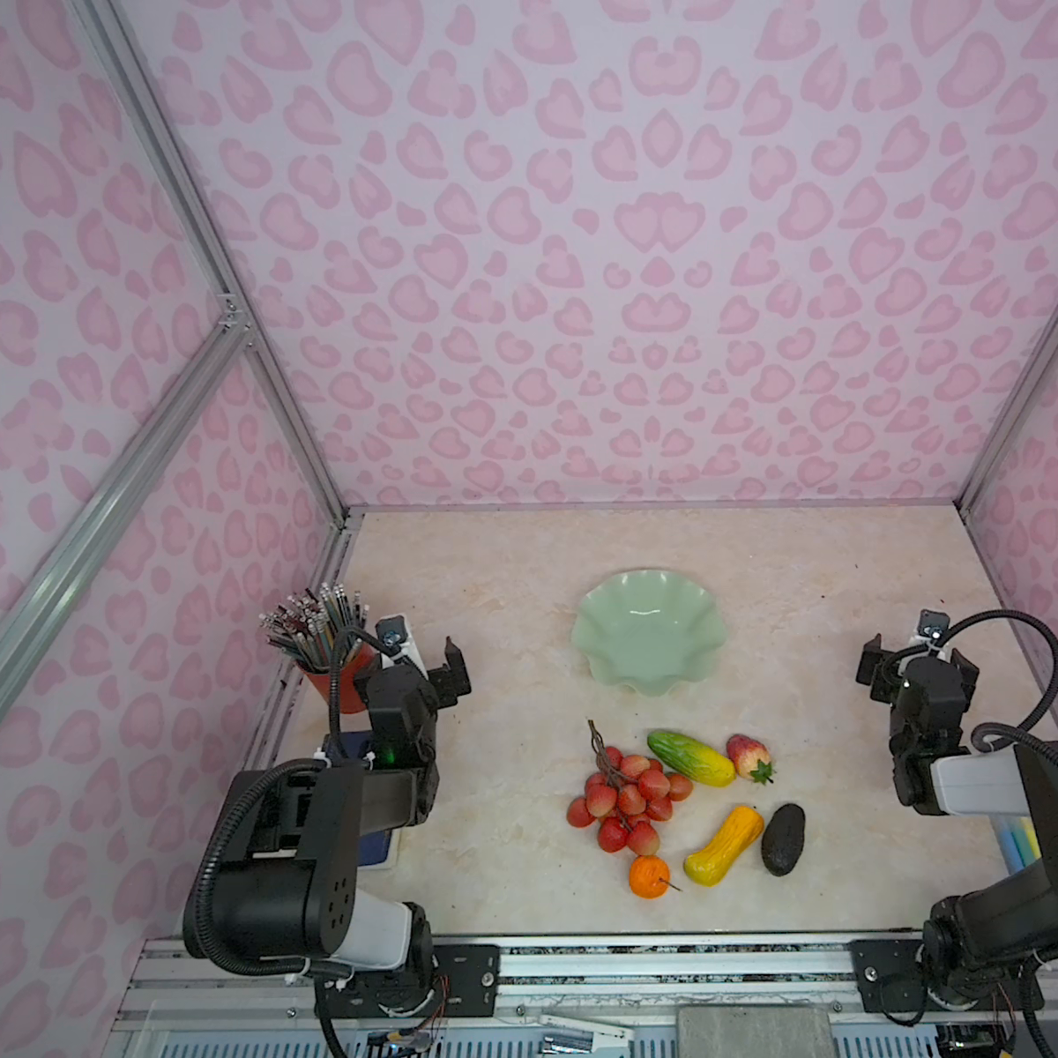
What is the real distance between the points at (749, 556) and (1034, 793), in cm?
68.5
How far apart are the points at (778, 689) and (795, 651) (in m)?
0.074
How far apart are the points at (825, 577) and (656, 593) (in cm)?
30.8
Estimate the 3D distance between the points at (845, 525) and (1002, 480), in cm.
28.2
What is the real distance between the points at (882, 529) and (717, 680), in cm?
46.6
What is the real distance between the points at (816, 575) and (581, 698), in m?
0.459
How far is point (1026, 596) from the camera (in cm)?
111.7
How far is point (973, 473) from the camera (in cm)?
121.6
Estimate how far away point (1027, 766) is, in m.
0.514
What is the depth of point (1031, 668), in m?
1.063
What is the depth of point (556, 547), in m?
1.180
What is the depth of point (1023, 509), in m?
1.132
